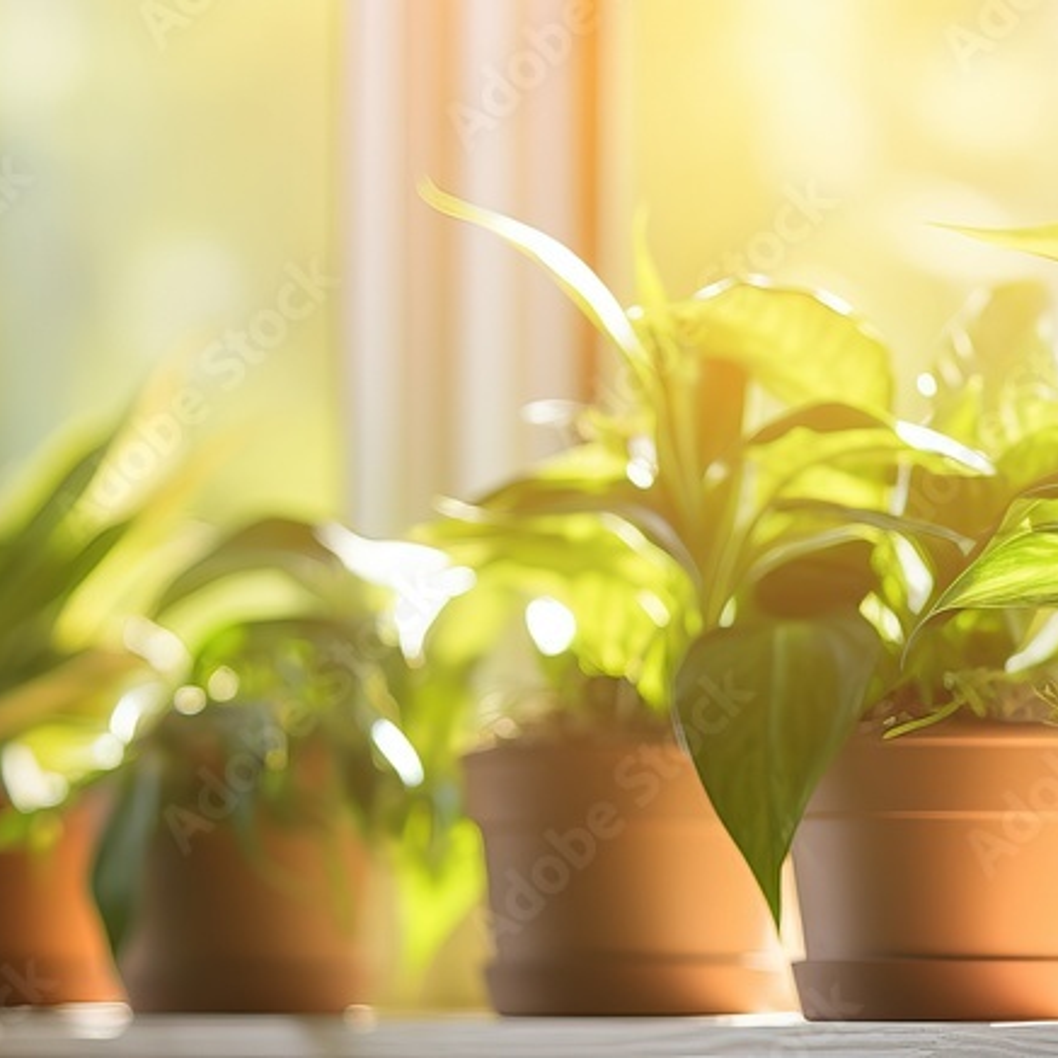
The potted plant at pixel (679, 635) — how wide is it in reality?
Around 0.5 ft across.
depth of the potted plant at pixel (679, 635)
Maybe 4.2 ft.
